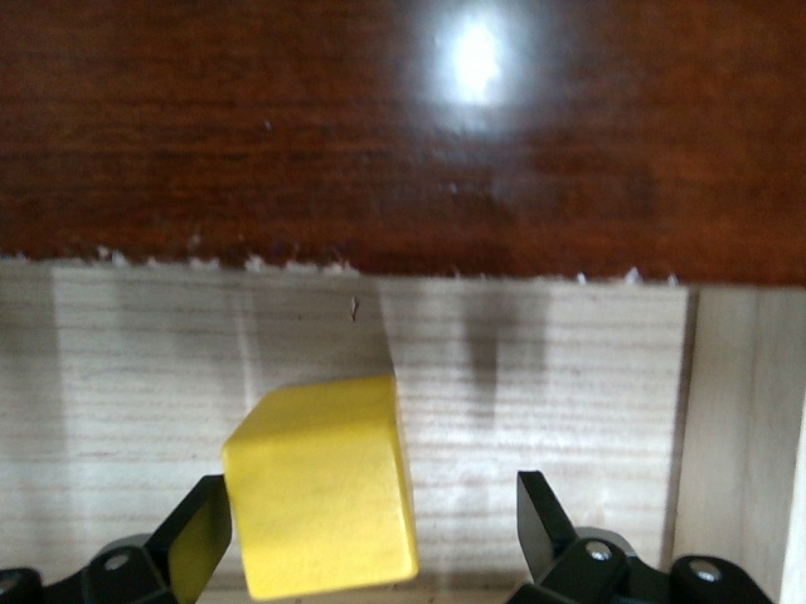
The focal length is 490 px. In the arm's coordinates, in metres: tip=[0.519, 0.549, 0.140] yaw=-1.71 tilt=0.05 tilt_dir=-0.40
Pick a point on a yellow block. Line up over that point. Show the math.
Yellow block: at (325, 501)
Going straight down, the gripper lands at: (373, 481)
Gap right in the image ≈ -0.011 m
Gap up in the image ≈ 0.010 m (measured in the arm's xy plane; from this camera angle, the point appears below the landing spot)
Image right, in the arm's axes = (cos(yaw), sin(yaw)) = (cos(-1.71), sin(-1.71)) = (-0.139, -0.990)
Image up, in the arm's axes = (-sin(yaw), cos(yaw)) = (0.990, -0.139)
Move = gap right × image right + gap up × image up = -0.011 × (-0.139, -0.990) + 0.010 × (0.990, -0.139) = (0.011, 0.009) m
Target = tip + move = (0.519, 0.549) + (0.011, 0.009) = (0.530, 0.558) m
Length of the move = √(0.011² + 0.009²) = 0.014 m
Lined up before the move (within 0.02 m)? 0.014 < 0.02, so yes
